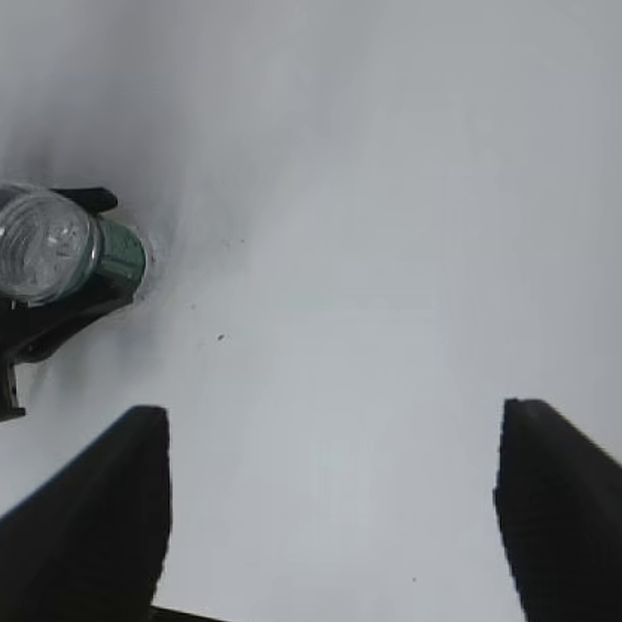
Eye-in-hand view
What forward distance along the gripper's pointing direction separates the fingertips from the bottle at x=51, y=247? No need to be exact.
Looks like 24 cm.
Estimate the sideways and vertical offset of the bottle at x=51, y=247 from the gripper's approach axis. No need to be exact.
Shift 14 cm to the left and 5 cm down.
